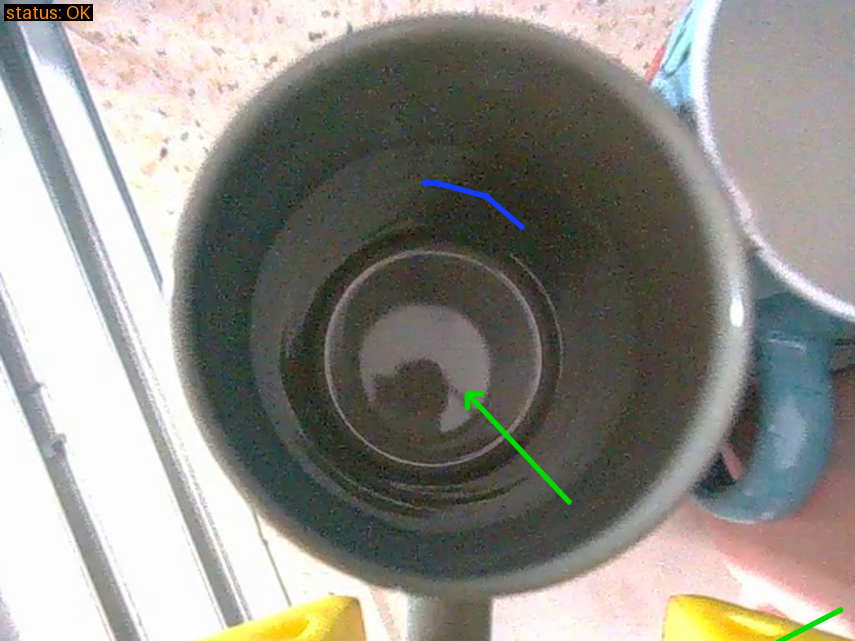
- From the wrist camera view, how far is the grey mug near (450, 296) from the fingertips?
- Roughly 0.120 m.
